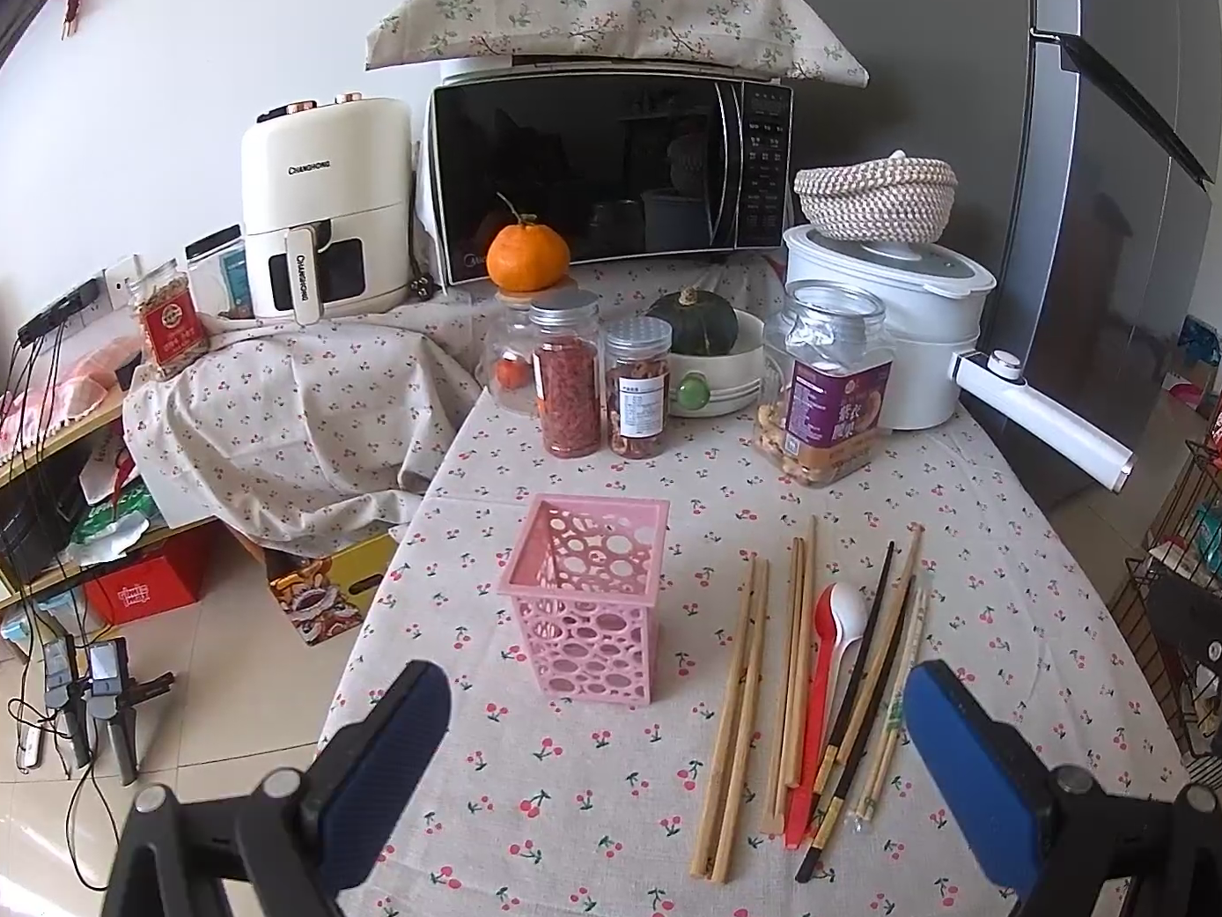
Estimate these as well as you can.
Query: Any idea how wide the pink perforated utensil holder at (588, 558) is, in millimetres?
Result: Something like 74 millimetres.
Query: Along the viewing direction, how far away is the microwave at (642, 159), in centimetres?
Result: The depth is 54.4 centimetres.
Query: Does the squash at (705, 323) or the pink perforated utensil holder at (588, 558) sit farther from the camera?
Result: That's the squash.
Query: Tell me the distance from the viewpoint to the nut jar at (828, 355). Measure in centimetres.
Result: I'd say 40.4 centimetres.
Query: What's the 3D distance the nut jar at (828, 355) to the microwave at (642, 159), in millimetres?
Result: They're about 362 millimetres apart.
